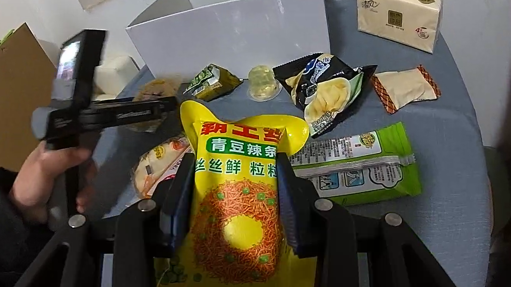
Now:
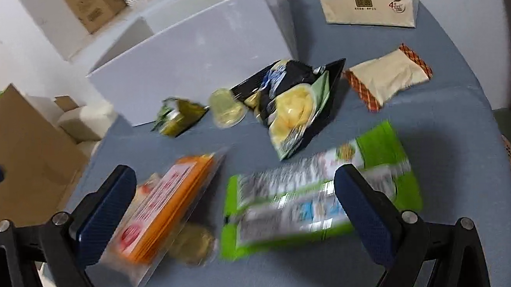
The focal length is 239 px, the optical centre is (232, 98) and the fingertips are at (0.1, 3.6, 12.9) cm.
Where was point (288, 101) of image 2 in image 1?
[327, 89]
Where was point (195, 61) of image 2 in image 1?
[235, 37]
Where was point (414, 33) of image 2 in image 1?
[430, 58]
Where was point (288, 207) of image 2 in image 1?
[318, 174]
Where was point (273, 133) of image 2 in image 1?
[308, 113]
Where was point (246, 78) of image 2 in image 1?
[288, 62]
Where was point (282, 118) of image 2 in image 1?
[319, 102]
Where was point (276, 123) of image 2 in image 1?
[312, 105]
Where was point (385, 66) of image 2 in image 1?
[405, 79]
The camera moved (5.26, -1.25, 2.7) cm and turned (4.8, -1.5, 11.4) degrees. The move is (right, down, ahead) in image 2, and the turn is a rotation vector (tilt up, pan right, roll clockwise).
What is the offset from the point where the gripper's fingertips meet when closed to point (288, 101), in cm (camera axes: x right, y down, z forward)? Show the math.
In image 1: (327, 89)
Lens distortion: too large to triangulate
Depth by eye ≈ 19.5 cm
Right of the camera = (x − centre x) × depth ÷ focal length = (288 − 232) × 19.5 ÷ 239 = 4.6 cm
Down from the camera = (y − centre y) × depth ÷ focal length = (101 − 98) × 19.5 ÷ 239 = 0.2 cm
From the fingertips = (right, down, depth) − fingertips = (4.6, 0.2, 19.5) − (0.1, 3.6, 12.9) = (4.5, -3.4, 6.6) cm
Is that point where the fingertips would close? no
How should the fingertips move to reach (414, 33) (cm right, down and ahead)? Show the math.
In image 1: (430, 58)
Lens distortion: too large to triangulate
Depth by eye ≈ 22.3 cm
Right of the camera ≈ 22.4 cm
Down from the camera ≈ -8.0 cm
From the fingertips = (right, down, depth) − fingertips = (22.4, -8.0, 22.3) − (0.1, 3.6, 12.9) = (22.3, -11.6, 9.4) cm
Is that point where the fingertips would close? no
